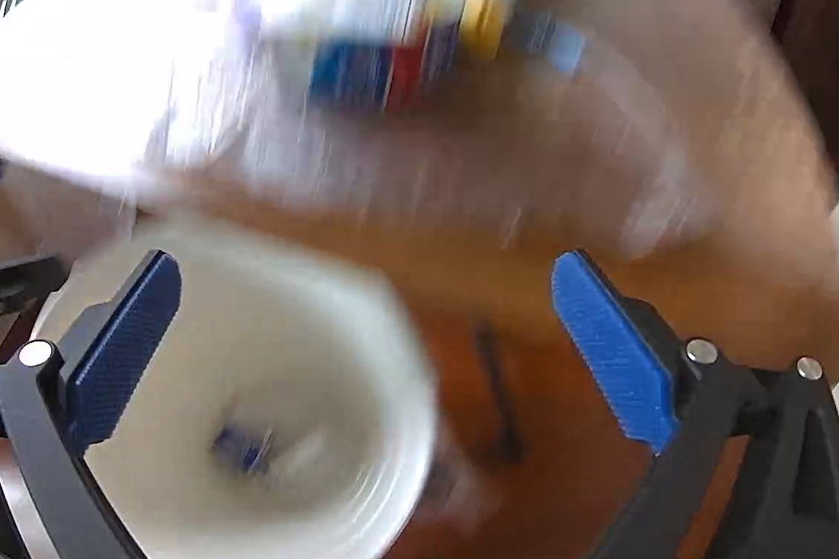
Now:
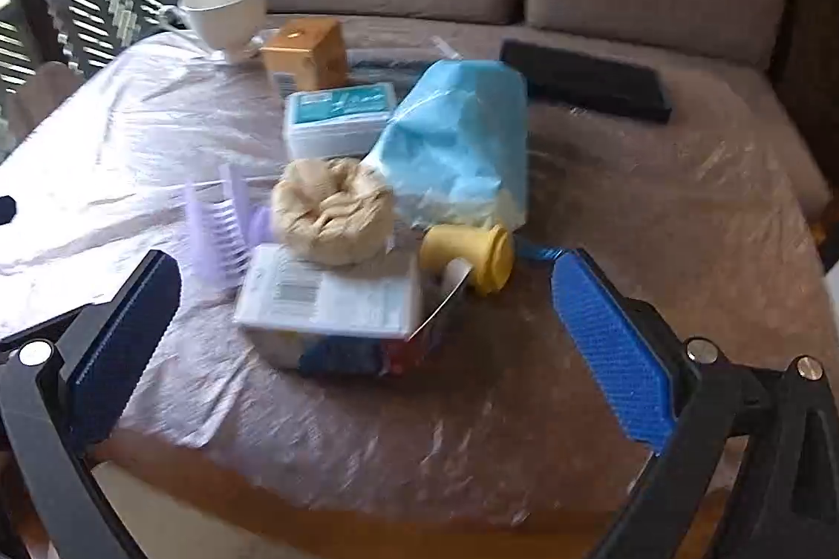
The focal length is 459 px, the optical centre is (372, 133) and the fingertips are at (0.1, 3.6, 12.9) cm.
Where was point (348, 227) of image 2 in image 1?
out of view
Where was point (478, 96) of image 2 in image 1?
out of view
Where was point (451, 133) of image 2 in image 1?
out of view
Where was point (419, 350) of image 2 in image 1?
[419, 65]
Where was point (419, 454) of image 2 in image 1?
[417, 167]
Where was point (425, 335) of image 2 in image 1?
[424, 52]
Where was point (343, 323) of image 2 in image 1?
[354, 28]
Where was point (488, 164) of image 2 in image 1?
out of view
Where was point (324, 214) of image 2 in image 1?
out of view
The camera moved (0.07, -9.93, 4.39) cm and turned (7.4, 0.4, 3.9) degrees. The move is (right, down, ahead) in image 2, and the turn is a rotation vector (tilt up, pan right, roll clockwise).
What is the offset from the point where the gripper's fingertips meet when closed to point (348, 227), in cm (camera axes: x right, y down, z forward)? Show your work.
In image 1: out of view, so can't triangulate
Depth by eye ≈ 19.0 cm
Right of the camera = (x - centre x) × depth / focal length = (348 - 372) × 19.0 / 459 = -1.0 cm
Down from the camera = (y - centre y) × depth / focal length = (227 - 133) × 19.0 / 459 = 3.9 cm
Offset = (right, down, depth) - fingertips = (-1.0, 3.9, 19.0) - (0.1, 3.6, 12.9) = (-1.1, 0.3, 6.1) cm
Is that point where the fingertips would close? no
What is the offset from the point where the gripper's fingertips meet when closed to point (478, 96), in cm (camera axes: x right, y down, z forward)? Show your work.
In image 1: out of view, so can't triangulate
Depth by eye ≈ 26.5 cm
Right of the camera = (x - centre x) × depth / focal length = (478 - 372) × 26.5 / 459 = 6.1 cm
Down from the camera = (y - centre y) × depth / focal length = (96 - 133) × 26.5 / 459 = -2.1 cm
Offset = (right, down, depth) - fingertips = (6.1, -2.1, 26.5) - (0.1, 3.6, 12.9) = (6.0, -5.7, 13.6) cm
Is that point where the fingertips would close? no
